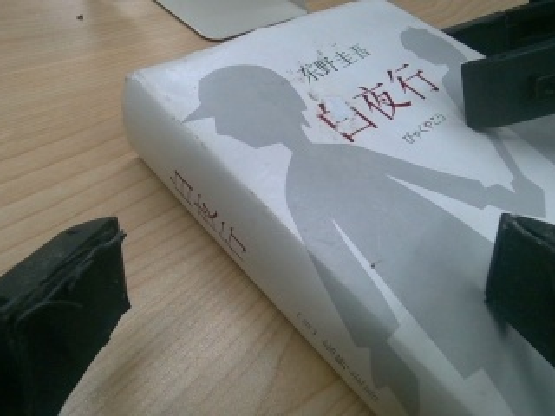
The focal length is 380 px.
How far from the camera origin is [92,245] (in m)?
0.073

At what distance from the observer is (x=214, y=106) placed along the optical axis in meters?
0.123

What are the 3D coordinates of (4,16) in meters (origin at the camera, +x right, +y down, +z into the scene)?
(-0.148, -0.104, 0.197)

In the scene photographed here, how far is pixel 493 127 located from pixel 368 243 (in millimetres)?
80

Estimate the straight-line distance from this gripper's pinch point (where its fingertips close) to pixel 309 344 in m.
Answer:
0.039

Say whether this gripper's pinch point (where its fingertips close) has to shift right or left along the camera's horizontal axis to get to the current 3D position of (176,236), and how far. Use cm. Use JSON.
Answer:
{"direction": "left", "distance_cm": 4.3}

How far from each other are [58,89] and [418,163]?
6.35 inches

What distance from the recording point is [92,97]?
173 mm

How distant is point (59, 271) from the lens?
0.212ft

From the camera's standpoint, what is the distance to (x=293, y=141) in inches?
4.75

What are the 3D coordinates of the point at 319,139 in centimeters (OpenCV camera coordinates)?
(1.4, -2.2, 12.4)

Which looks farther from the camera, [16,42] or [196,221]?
[16,42]

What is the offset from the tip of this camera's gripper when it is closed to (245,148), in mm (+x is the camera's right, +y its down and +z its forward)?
(-15, -26, 1)

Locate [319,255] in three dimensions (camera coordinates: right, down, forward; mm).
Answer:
(11, 12, 99)

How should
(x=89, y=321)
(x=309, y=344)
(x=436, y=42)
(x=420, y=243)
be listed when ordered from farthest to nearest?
(x=436, y=42), (x=309, y=344), (x=420, y=243), (x=89, y=321)

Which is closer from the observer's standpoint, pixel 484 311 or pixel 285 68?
pixel 484 311

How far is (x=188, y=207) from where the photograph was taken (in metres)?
0.133

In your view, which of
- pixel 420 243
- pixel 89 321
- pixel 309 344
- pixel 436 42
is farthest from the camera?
pixel 436 42

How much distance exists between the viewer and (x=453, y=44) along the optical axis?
0.179 metres

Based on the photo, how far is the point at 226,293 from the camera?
128 millimetres

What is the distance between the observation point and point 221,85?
0.130 m

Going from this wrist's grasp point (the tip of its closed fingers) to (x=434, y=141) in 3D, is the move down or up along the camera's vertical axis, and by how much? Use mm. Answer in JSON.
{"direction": "up", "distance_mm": 31}

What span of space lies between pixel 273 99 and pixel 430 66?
0.257 feet

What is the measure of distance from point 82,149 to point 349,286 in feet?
0.402

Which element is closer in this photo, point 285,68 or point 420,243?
point 420,243

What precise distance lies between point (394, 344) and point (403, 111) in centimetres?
8.6
